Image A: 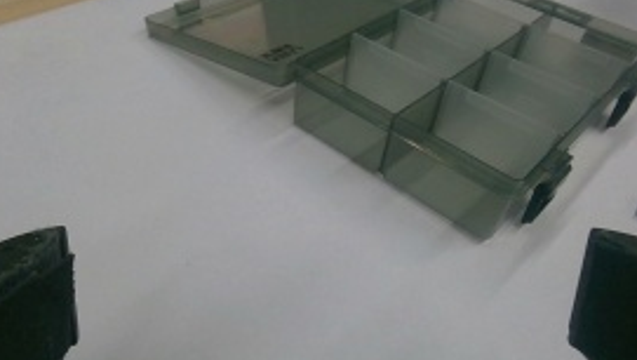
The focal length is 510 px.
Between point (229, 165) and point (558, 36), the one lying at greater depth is point (558, 36).
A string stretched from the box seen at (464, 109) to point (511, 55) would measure 91 mm.
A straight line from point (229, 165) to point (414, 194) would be 98 mm long.
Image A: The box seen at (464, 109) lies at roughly 275 mm from the camera.
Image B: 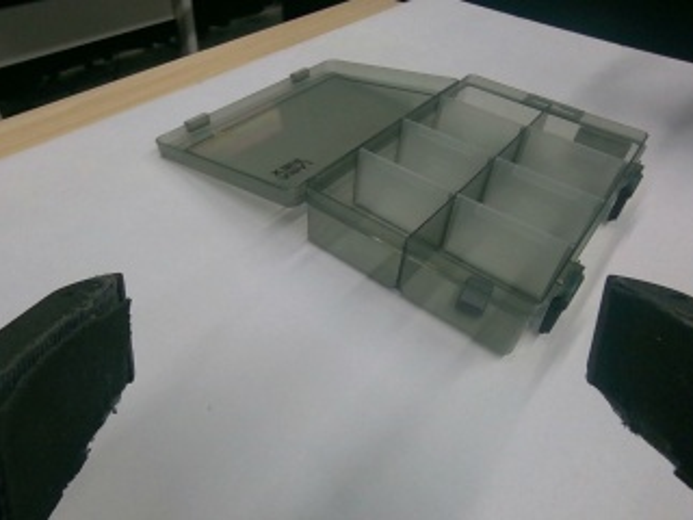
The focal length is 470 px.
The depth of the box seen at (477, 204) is 248 mm.
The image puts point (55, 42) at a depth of 1435 mm.
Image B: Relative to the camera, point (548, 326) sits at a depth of 234 mm.
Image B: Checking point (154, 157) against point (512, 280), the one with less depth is point (512, 280).
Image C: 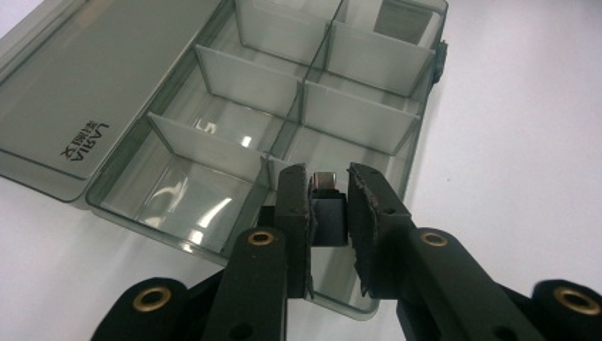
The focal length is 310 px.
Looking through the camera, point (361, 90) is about 214 mm away.
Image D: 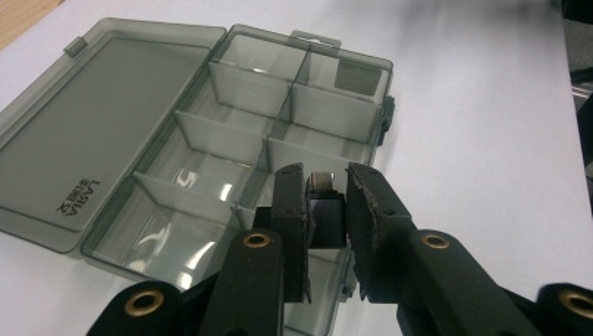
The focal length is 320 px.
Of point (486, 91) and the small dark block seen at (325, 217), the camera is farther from point (486, 91).
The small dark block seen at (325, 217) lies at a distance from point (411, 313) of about 34 mm.
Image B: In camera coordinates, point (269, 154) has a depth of 332 mm.
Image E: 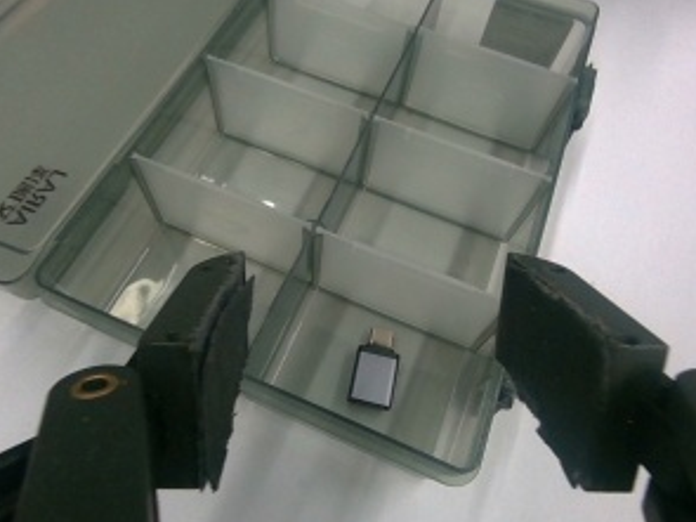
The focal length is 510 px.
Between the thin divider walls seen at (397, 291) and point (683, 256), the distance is 131 mm.
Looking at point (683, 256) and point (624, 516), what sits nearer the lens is point (624, 516).
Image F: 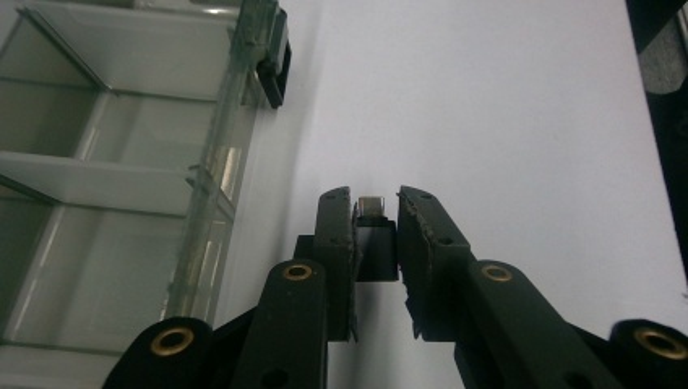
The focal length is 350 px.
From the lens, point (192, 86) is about 134 mm away.
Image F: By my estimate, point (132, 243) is 122 mm from the camera.
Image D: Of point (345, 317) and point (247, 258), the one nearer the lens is point (247, 258).
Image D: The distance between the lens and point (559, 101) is 285 mm.
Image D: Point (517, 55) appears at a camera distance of 315 mm.
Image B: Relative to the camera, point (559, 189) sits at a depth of 267 mm.
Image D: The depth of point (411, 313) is 60 mm.
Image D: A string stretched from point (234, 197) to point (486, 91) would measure 243 mm.
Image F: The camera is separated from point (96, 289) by 117 mm.
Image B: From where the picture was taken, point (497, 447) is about 203 mm away.
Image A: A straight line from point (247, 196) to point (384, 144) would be 73 mm long.
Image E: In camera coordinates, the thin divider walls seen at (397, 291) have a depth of 166 mm.
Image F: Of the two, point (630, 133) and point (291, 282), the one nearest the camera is point (291, 282).
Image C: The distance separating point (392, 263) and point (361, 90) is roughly 169 mm.
